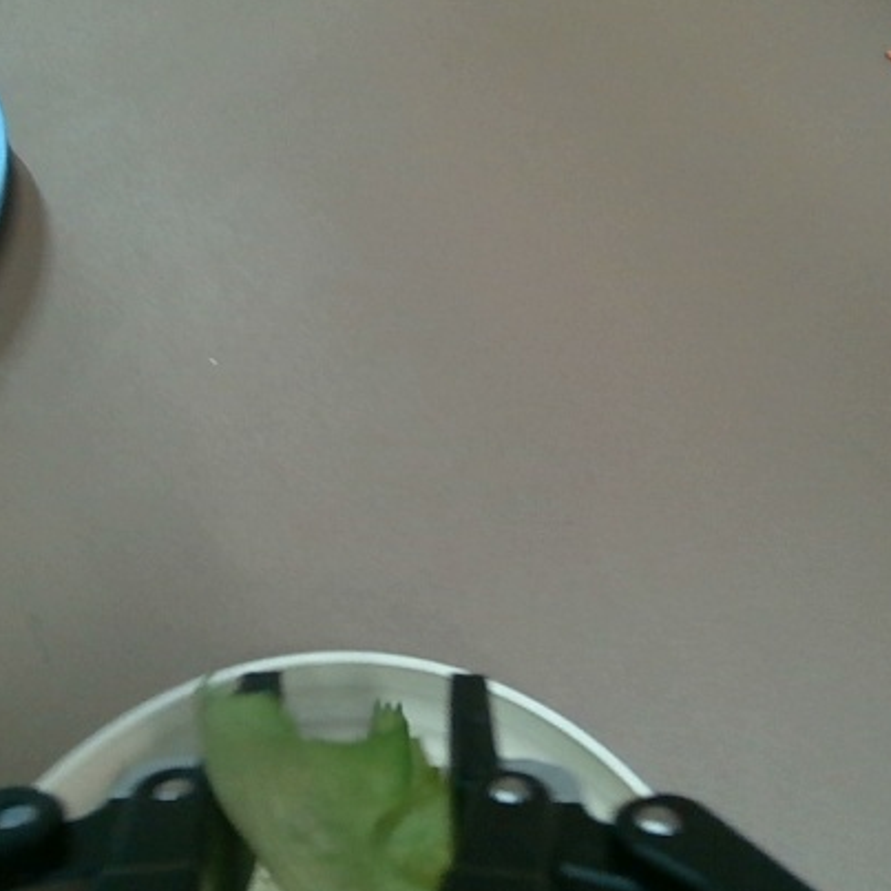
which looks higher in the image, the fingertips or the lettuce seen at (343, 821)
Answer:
the fingertips
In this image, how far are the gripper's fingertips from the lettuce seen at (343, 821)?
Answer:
0.03 meters
